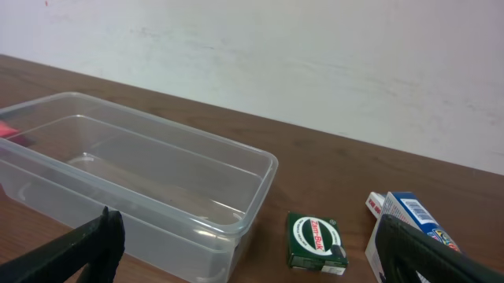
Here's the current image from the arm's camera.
Prompt: Sideways adjustment for the container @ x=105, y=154? (in cm)
Response: left by 21.5 centimeters

Prompt: Given the gripper's current pointing direction, how far ahead of the fingertips is the container? (in cm)
Response: 26.1 centimeters

